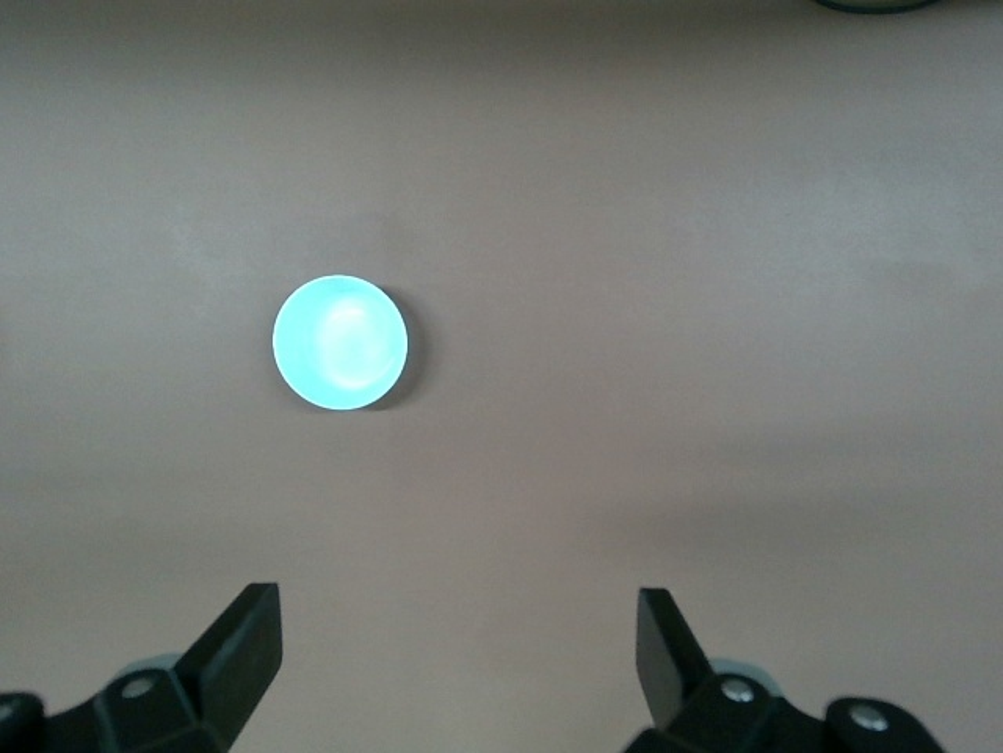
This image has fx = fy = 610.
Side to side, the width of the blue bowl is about 12.2 centimeters.
